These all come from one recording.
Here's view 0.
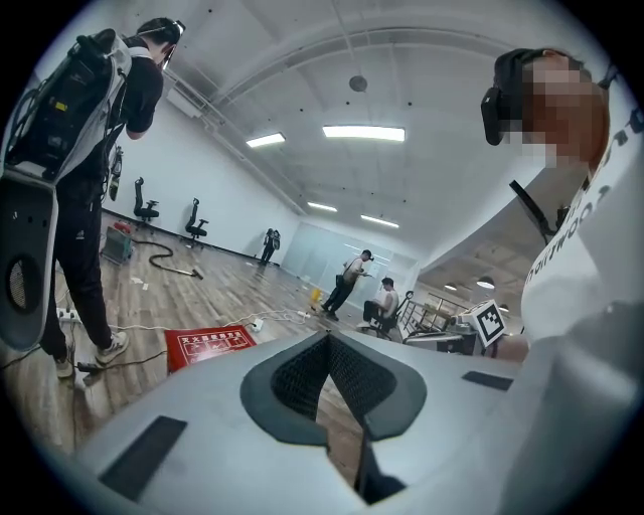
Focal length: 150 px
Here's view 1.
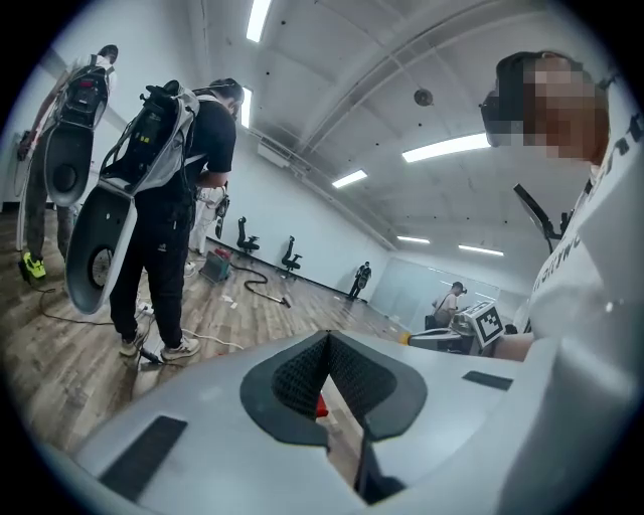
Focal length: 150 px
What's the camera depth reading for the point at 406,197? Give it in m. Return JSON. {"answer_m": 4.07}
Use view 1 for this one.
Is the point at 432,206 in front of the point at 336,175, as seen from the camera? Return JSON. {"answer": true}
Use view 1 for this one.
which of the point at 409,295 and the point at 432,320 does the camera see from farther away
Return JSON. {"answer": "point at 409,295"}
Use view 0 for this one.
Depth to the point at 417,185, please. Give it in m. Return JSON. {"answer_m": 3.39}
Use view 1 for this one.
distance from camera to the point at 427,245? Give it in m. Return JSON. {"answer_m": 5.27}
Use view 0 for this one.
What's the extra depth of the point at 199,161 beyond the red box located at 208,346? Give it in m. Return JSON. {"answer_m": 2.45}
